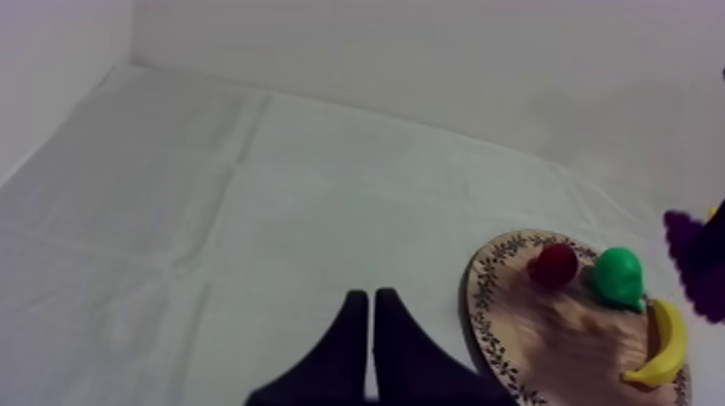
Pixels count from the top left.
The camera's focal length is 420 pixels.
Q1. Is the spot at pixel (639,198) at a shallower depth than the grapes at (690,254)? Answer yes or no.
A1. No

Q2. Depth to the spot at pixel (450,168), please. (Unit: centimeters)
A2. 60cm.

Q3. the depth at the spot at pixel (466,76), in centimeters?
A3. Roughly 66cm from the viewpoint.

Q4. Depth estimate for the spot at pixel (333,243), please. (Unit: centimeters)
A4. Roughly 41cm.

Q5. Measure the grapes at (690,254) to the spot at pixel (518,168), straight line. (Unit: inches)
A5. About 16in.

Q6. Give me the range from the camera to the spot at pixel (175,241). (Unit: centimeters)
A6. That's 36cm.

